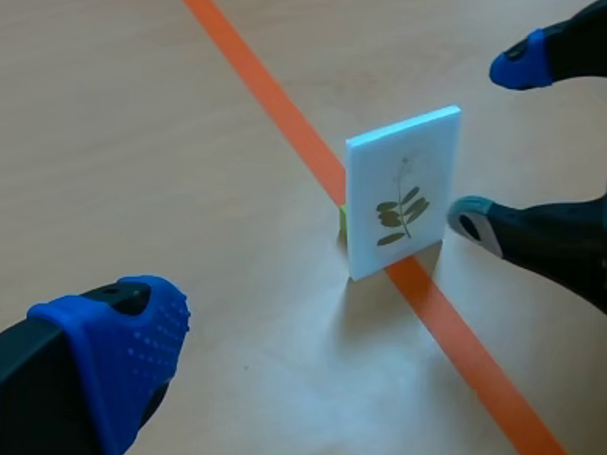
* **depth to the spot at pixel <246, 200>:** 367 mm
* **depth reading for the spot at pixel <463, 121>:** 401 mm
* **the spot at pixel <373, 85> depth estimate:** 424 mm
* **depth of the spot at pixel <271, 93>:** 424 mm
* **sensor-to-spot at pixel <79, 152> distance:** 396 mm
